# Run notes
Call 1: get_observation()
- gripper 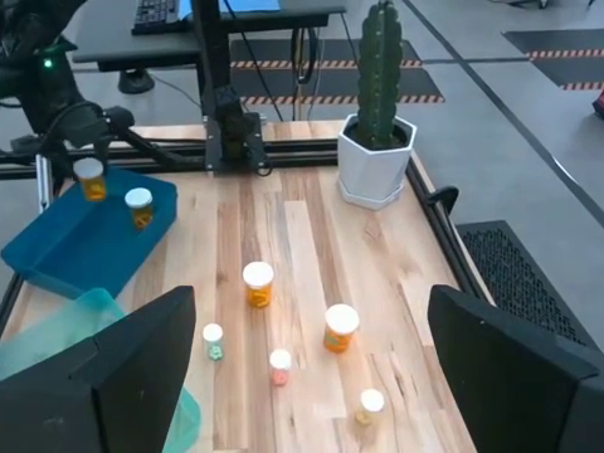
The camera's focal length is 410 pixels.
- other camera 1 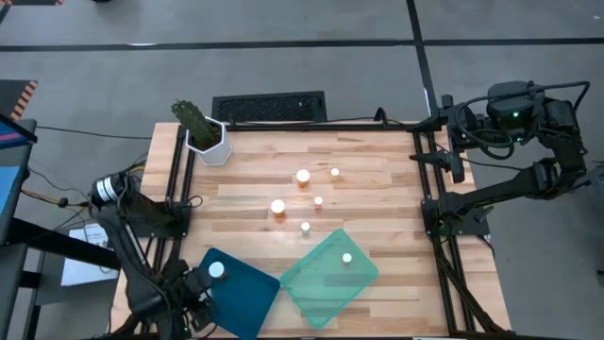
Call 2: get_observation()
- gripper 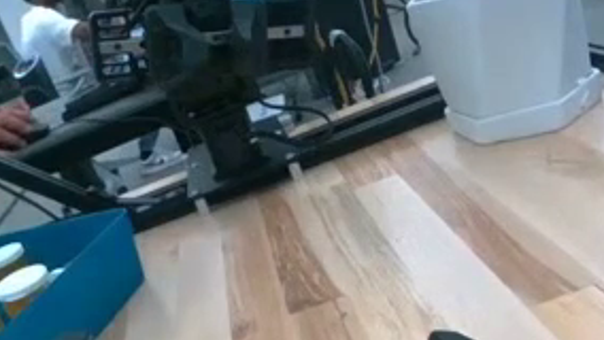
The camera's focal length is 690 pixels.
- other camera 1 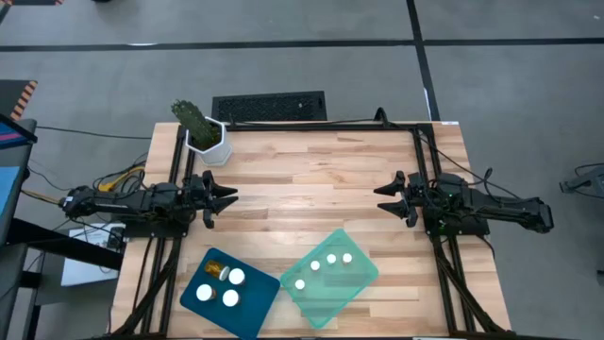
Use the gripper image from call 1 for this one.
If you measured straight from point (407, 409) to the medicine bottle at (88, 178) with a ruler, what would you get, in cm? 62
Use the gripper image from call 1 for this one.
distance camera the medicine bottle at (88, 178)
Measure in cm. 67
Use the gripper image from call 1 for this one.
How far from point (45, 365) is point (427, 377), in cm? 60
